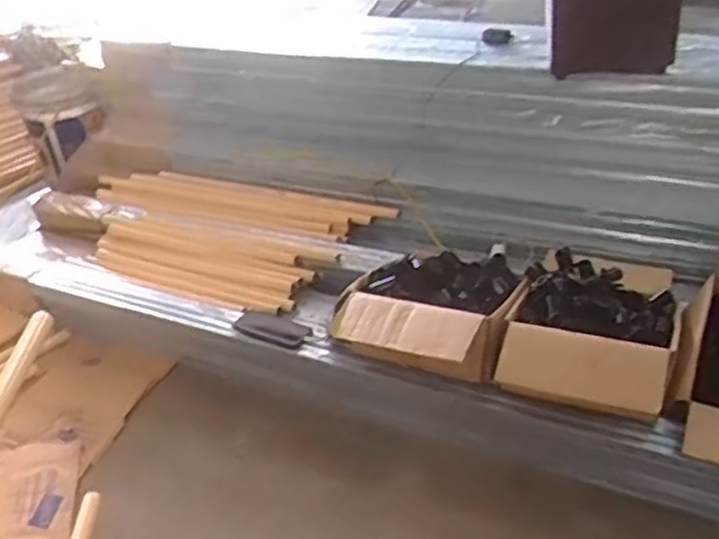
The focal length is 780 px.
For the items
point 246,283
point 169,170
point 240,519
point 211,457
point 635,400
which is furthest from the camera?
point 169,170

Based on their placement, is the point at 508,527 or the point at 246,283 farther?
the point at 246,283

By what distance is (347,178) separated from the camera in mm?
2060

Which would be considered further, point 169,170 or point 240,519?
point 169,170

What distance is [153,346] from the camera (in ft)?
5.805

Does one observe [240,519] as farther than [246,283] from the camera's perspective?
No

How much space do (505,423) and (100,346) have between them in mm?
983

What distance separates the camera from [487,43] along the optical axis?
205.5 centimetres

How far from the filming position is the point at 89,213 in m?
2.091

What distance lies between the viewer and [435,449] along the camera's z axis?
1.536 m

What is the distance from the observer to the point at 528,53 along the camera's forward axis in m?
1.975

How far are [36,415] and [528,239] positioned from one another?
4.054ft

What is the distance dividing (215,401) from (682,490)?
954 mm

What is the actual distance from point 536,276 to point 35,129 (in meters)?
1.663

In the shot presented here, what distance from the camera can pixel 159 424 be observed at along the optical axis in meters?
1.678

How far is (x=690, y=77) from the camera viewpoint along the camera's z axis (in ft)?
6.105

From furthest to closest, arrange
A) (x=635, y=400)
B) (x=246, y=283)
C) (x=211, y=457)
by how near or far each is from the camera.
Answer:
(x=246, y=283)
(x=211, y=457)
(x=635, y=400)

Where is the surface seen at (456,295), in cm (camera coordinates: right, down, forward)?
(19.6, 5.4, 160.5)

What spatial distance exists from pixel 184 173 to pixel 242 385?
815 millimetres

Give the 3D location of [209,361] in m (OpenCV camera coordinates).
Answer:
(-0.333, 0.205, 1.715)

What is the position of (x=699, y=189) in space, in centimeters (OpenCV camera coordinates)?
(79.0, -18.4, 186.9)

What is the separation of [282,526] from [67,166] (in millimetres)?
1556

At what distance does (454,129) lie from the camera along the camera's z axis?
2081 millimetres
